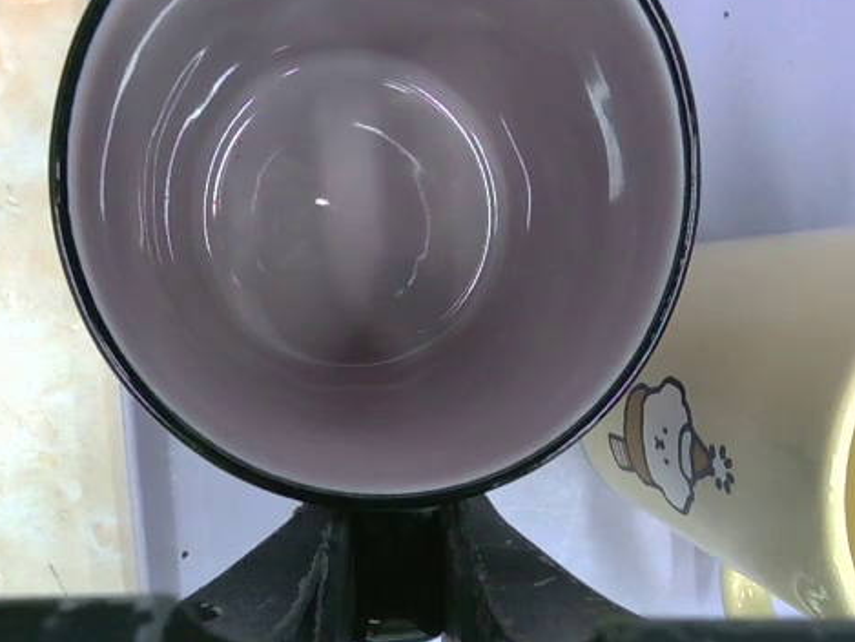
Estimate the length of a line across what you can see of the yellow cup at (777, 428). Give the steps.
Actual span ≈ 7.1 cm
Endpoints: (777, 238), (777, 595)
Span in pixels = 595 − 238 = 357 px
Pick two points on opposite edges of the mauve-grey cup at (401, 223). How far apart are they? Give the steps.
Actual span ≈ 8.4 cm
Endpoints: (57, 223), (693, 223)
Span in pixels = 693 − 57 = 636 px
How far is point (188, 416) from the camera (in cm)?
9.3
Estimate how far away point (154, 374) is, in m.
0.094
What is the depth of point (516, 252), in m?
0.128
